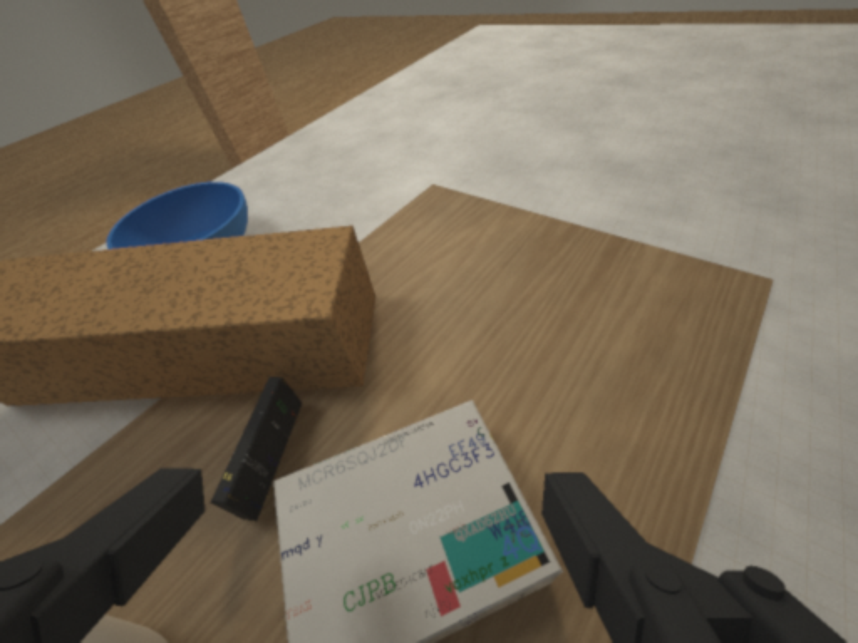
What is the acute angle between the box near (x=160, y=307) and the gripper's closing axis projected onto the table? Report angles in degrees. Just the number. 0
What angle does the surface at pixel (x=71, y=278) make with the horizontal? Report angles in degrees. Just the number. 0
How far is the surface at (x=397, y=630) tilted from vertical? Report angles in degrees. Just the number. 90
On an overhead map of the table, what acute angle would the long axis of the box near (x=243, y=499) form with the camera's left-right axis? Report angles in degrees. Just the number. 83
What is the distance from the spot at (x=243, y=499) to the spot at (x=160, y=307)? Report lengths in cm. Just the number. 10.1
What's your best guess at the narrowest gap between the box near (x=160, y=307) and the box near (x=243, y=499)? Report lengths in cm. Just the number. 0.8
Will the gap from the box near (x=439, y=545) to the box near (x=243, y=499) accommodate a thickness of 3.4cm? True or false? false
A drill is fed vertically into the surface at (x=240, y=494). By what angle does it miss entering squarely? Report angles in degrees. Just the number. 89
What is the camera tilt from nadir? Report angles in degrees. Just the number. 42
